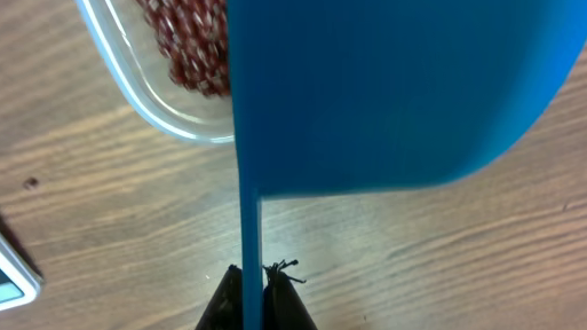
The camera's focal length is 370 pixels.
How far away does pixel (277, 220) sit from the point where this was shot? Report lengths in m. That's 0.27 m.
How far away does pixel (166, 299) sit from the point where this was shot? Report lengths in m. That's 0.29 m.
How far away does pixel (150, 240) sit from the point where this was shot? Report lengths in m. That's 0.26 m.
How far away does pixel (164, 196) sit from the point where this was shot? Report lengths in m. That's 0.25 m.
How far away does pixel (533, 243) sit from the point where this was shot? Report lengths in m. That's 0.29 m.
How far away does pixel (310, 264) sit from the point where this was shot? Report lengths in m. That's 0.28 m.
